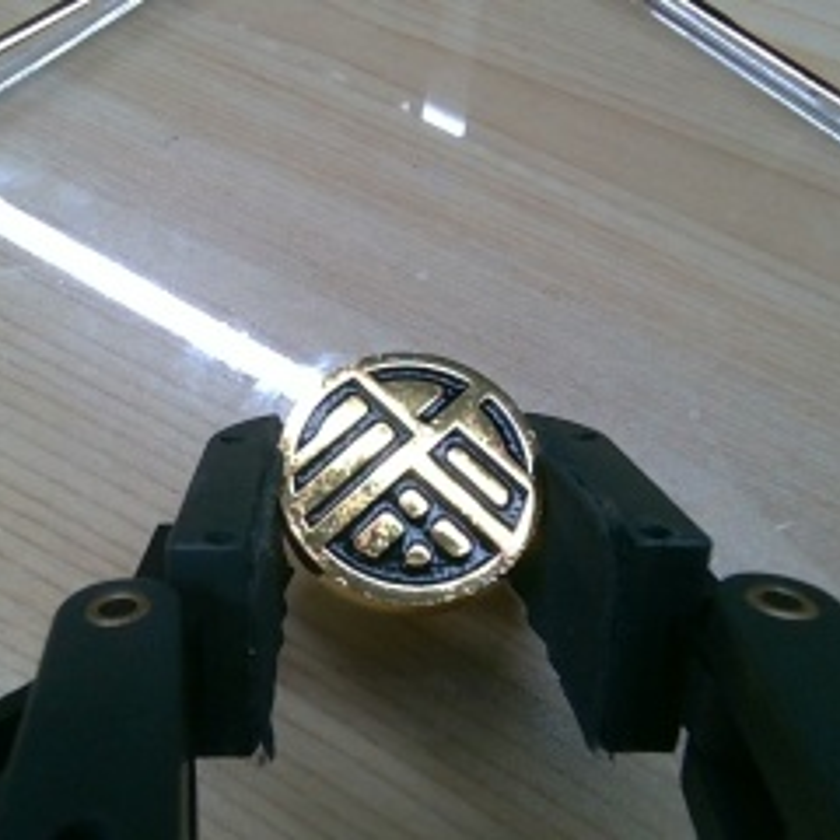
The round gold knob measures 1 inch across.
